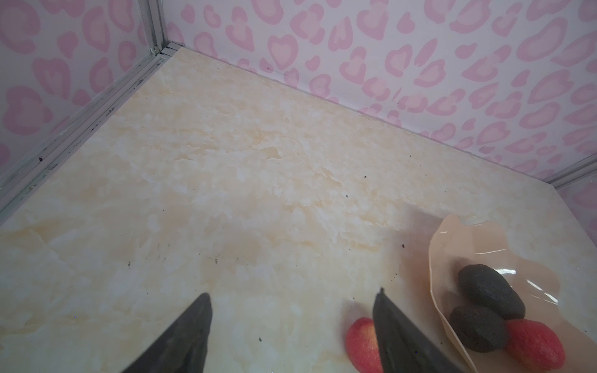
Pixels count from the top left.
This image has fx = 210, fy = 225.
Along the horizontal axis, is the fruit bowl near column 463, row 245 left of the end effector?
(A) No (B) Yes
A

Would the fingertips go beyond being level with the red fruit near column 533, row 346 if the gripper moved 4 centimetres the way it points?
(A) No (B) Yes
A

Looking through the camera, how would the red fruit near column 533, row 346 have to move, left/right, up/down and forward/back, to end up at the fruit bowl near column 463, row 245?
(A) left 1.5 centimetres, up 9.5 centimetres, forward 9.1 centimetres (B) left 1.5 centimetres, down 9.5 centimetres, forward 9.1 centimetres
A

